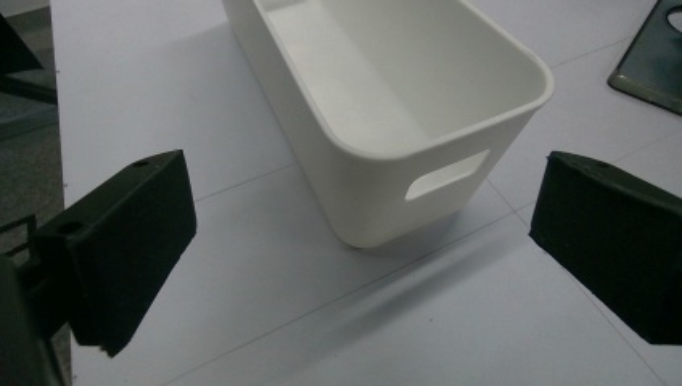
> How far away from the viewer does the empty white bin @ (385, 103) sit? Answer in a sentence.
The estimated depth of the empty white bin @ (385, 103) from the camera is 26 centimetres.
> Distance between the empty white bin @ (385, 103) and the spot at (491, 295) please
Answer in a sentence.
Taking depth into account, the empty white bin @ (385, 103) and the spot at (491, 295) are 15 centimetres apart.
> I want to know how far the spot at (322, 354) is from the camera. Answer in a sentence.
The range from the camera to the spot at (322, 354) is 17 centimetres.
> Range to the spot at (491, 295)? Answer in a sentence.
In this image, the depth of the spot at (491, 295) is roughly 19 centimetres.
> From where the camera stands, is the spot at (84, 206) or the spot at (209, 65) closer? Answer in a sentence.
In the comparison between the spot at (84, 206) and the spot at (209, 65), the closer to the camera is the spot at (84, 206).
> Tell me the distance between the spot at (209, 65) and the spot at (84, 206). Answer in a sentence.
From the spot at (209, 65) to the spot at (84, 206) it is 26 centimetres.
